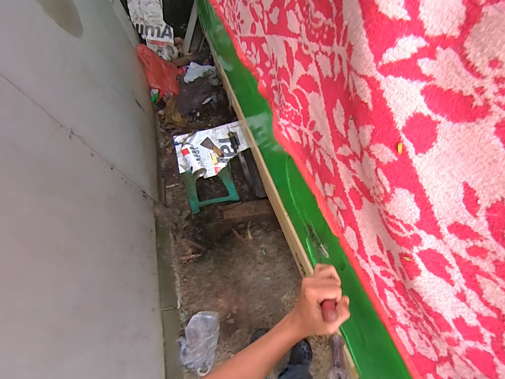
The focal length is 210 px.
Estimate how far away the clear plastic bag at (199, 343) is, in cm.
116.3
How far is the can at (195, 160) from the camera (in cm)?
104.2
